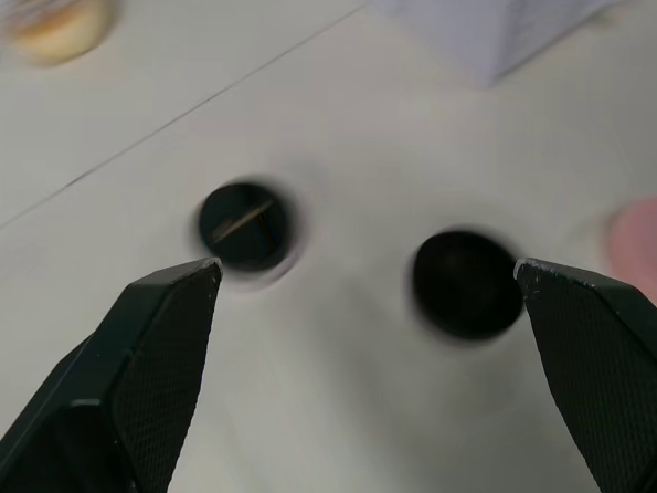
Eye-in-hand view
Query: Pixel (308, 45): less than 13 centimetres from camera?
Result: no
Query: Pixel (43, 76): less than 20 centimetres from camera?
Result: no
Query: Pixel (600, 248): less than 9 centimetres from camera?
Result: no
